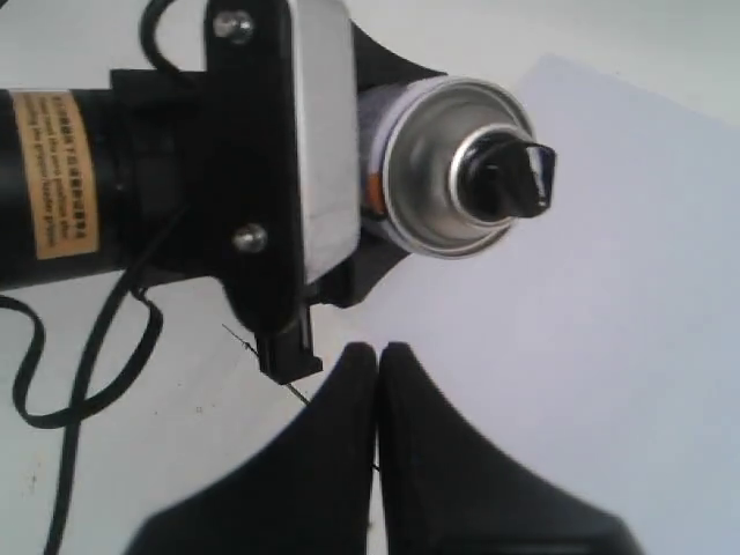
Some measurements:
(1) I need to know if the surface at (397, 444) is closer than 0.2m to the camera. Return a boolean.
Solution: true
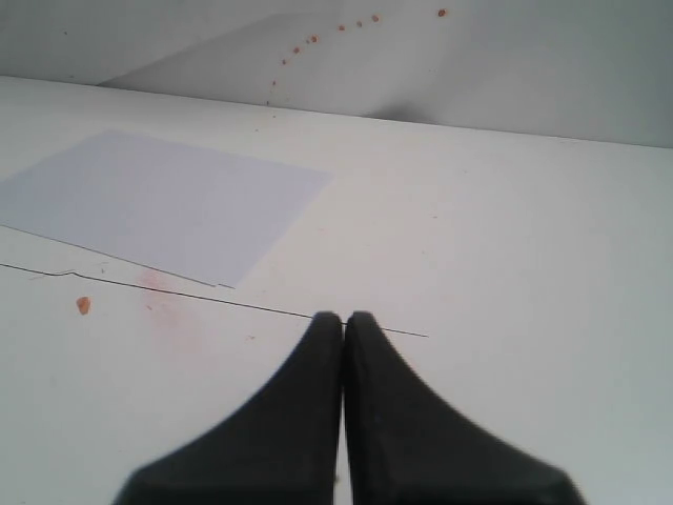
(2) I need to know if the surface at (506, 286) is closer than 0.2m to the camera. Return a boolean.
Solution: false
